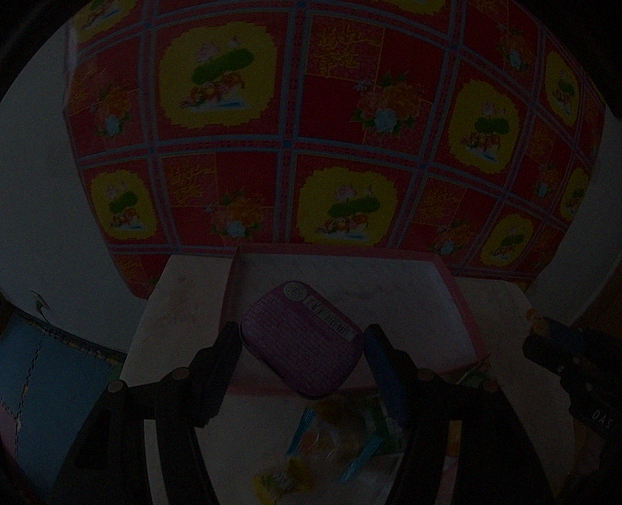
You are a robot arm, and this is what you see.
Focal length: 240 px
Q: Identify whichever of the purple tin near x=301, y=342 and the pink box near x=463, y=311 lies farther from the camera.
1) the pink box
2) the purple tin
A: 1)
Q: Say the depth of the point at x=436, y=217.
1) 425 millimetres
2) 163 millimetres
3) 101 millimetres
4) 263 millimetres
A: 4)
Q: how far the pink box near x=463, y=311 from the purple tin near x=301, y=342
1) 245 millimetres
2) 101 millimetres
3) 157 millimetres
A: 1)
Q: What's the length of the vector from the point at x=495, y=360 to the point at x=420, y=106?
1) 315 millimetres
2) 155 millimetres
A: 1)
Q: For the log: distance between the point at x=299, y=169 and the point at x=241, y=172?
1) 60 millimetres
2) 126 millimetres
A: 1)
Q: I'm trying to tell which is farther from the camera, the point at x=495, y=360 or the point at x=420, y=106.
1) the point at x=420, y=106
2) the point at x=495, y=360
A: 2)
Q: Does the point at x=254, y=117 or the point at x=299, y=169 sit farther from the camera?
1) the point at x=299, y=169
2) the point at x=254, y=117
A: 1)
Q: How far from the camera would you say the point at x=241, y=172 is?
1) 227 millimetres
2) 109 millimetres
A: 1)
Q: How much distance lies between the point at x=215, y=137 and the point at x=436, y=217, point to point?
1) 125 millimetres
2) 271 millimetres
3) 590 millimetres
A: 2)
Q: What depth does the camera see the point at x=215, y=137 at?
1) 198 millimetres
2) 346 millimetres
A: 1)
